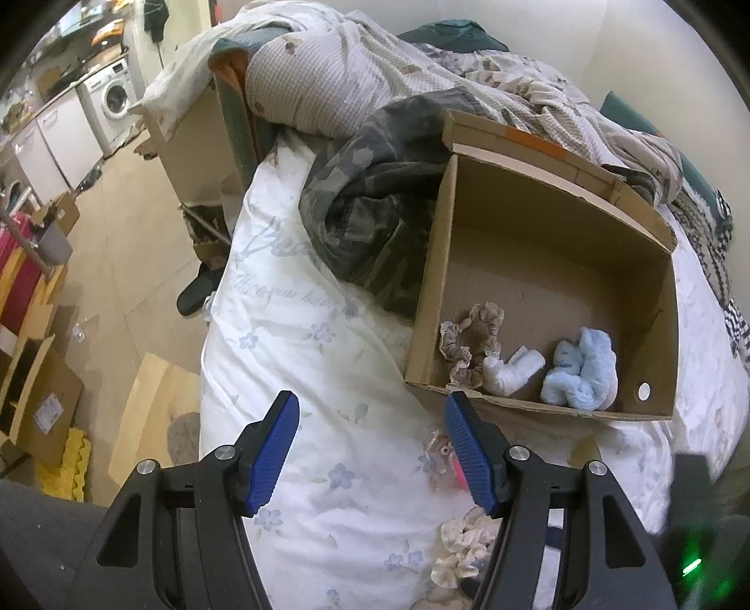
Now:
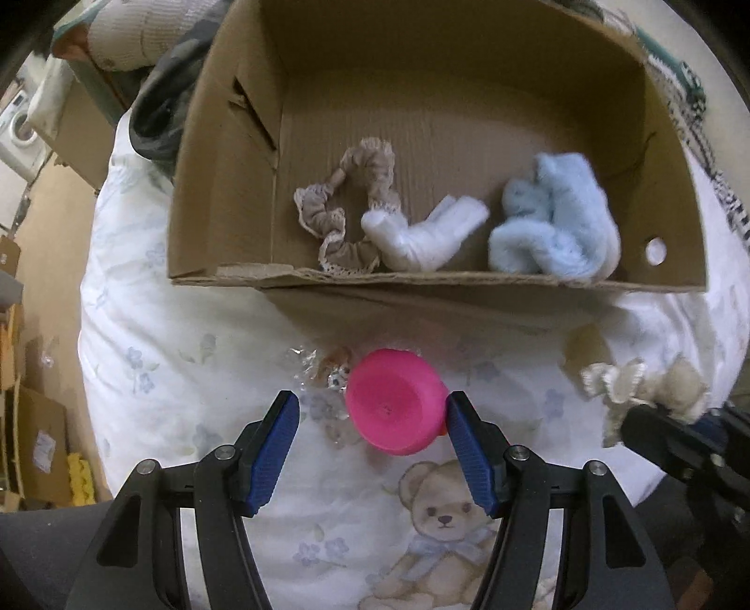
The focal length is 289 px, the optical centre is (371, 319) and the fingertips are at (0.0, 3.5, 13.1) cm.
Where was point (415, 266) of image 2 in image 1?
[501, 391]
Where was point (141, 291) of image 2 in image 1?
[301, 353]
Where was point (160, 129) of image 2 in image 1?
[333, 224]
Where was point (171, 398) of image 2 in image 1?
[316, 440]
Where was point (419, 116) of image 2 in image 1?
[517, 287]
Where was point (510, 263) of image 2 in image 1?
[552, 398]
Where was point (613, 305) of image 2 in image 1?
[608, 425]
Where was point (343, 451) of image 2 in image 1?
[436, 494]
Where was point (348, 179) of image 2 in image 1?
[471, 325]
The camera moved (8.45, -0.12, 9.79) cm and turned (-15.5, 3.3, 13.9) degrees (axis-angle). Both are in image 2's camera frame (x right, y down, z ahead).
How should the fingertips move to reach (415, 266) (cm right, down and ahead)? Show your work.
Match in image 1: (501, 391)
Lens distortion: too large to triangulate
Depth ≈ 15.1 cm
Right of the camera = (x - centre x) * depth / focal length = (415 - 371) * 15.1 / 289 = 2.3 cm
Down from the camera = (y - centre y) * depth / focal length = (266 - 319) * 15.1 / 289 = -2.8 cm
From the fingertips = (right, down, depth) - fingertips = (2.3, -2.8, 15.1) - (0.0, 3.5, 13.1) = (2.3, -6.3, 2.0) cm
Between the fingers? no
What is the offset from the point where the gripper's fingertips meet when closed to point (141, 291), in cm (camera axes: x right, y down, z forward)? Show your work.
Match in image 1: (301, 353)
Lens distortion: too large to triangulate
Depth ≈ 15.5 cm
Right of the camera ≈ -16.2 cm
Down from the camera ≈ -2.0 cm
From the fingertips = (right, down, depth) - fingertips = (-16.2, -2.0, 15.5) - (0.0, 3.5, 13.1) = (-16.2, -5.5, 2.4) cm
Between the fingers? no
